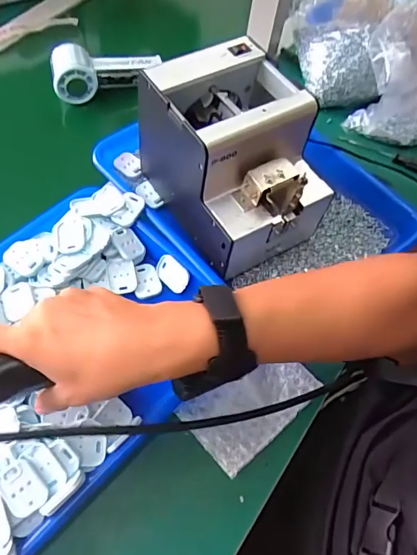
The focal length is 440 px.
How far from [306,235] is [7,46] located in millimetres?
541

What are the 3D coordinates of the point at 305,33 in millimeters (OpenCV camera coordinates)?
(134, -345, 633)

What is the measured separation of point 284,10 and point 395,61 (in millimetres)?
231

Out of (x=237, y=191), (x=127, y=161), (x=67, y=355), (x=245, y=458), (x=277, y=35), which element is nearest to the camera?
(x=67, y=355)

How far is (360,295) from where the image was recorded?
317 millimetres

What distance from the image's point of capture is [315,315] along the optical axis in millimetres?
318

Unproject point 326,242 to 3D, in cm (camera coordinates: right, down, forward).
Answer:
(13.2, -4.0, 51.5)

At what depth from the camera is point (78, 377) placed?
296 millimetres

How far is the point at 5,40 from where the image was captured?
0.64m

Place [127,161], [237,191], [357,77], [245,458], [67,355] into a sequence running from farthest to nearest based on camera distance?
[357,77] → [127,161] → [237,191] → [245,458] → [67,355]

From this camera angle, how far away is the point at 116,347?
291 millimetres

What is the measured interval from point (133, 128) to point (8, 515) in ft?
1.39

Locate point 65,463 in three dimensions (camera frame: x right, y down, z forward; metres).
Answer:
(-0.116, 0.151, 0.346)

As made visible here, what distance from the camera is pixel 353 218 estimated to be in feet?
1.77

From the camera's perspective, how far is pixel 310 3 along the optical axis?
2.124ft

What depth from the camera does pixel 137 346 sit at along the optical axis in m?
0.29

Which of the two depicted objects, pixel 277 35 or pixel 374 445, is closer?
pixel 374 445

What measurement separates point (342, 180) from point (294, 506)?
374mm

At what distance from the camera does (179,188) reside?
0.48 metres

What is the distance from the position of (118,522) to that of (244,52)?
45.5cm

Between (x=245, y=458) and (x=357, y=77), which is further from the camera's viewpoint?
(x=357, y=77)

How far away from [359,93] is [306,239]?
25.4 centimetres
